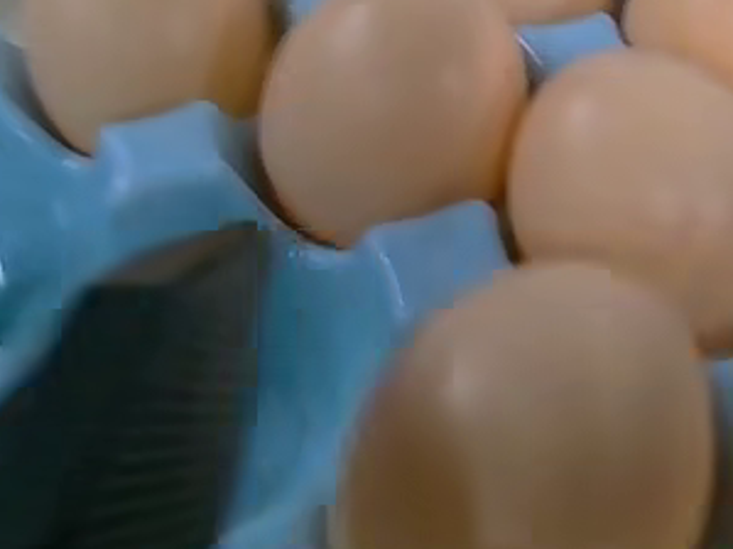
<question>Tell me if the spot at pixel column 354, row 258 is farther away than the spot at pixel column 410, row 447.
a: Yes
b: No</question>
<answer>a</answer>
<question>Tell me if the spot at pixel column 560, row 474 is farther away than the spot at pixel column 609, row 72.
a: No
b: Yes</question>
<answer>a</answer>
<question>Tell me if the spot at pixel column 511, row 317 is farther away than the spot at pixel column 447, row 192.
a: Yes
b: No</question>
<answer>b</answer>
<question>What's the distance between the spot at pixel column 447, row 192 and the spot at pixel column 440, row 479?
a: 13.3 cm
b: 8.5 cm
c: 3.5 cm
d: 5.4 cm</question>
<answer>d</answer>
